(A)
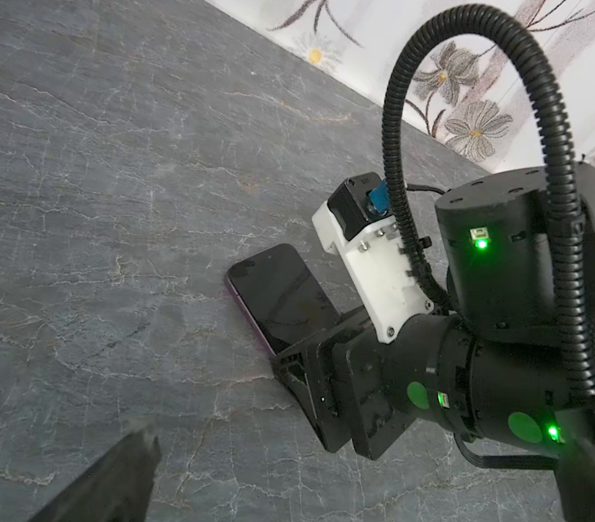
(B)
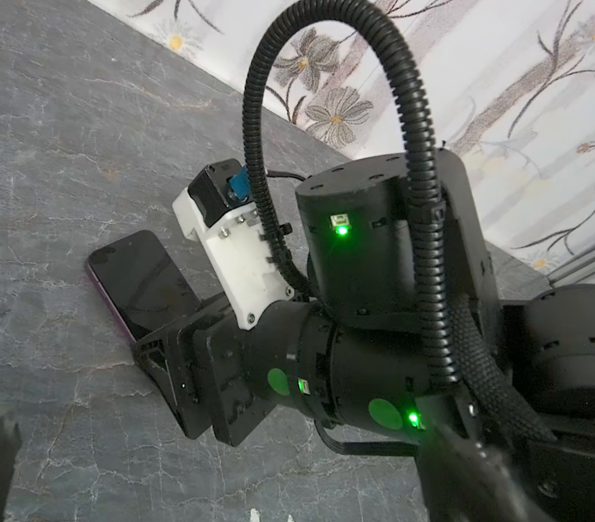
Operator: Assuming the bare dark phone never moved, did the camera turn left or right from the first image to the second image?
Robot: right
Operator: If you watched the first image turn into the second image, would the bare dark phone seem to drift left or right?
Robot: left
